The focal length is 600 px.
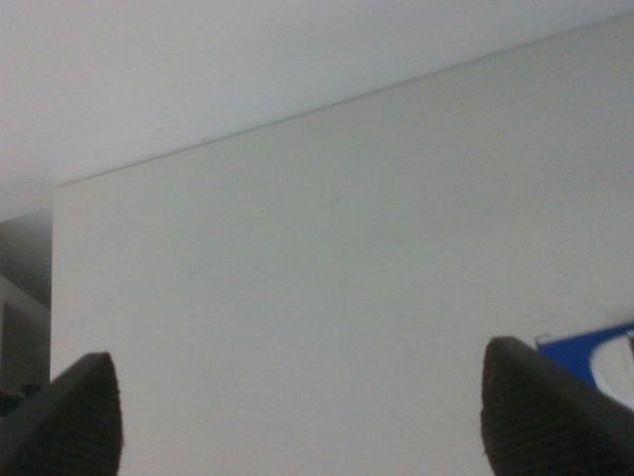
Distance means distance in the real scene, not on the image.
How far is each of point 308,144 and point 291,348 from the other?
0.741 ft

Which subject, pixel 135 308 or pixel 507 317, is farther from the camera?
pixel 135 308

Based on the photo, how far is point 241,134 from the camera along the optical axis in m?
0.655

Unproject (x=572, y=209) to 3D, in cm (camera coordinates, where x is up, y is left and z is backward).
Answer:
(2.5, -22.3, -53.7)

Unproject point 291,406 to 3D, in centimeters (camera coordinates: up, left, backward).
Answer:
(-13.8, 2.1, -48.8)

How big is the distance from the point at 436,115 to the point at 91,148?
0.359 metres

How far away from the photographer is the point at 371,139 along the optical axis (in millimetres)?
619

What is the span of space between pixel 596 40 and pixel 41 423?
68.2 centimetres

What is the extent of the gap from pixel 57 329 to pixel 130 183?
0.176 metres

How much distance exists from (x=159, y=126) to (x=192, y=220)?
104 mm

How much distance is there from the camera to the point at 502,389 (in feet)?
0.369

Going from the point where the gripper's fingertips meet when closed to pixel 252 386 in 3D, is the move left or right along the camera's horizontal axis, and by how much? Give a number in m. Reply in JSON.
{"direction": "left", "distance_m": 0.052}

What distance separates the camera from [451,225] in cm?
54.7

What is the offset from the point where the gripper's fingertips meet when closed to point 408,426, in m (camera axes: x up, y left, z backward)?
(-0.113, -0.072, -0.344)

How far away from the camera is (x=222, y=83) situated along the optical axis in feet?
1.924

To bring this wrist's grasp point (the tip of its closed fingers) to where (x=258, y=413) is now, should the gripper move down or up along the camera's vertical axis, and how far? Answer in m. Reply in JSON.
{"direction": "down", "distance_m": 0.113}

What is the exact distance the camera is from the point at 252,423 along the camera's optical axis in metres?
0.486

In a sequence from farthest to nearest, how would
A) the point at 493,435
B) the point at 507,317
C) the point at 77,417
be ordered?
1. the point at 507,317
2. the point at 493,435
3. the point at 77,417

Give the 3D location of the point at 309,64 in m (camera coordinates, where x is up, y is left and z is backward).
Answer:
(0.172, 0.007, -0.594)

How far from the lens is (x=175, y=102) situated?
0.591 metres

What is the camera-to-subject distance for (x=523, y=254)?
0.521 m

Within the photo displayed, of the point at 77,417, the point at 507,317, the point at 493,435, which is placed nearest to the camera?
the point at 77,417

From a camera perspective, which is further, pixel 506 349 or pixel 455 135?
pixel 455 135

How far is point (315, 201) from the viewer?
588 mm

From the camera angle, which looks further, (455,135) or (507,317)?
(455,135)

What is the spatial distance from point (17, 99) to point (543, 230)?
487mm

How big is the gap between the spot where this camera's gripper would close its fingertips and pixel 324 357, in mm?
391
